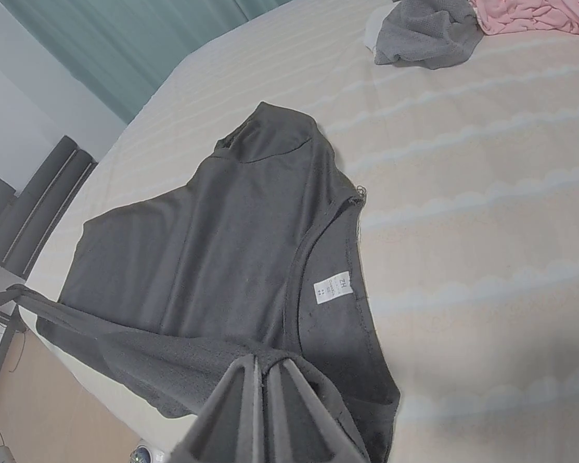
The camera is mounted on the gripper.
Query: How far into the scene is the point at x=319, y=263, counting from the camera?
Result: 24.2 cm
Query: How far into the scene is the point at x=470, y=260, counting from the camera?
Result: 18.8 cm
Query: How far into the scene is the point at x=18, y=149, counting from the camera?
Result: 142.4 cm
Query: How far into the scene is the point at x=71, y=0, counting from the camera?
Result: 115.0 cm
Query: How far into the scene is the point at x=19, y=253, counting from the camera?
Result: 139.5 cm
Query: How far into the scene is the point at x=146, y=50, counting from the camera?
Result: 159.0 cm
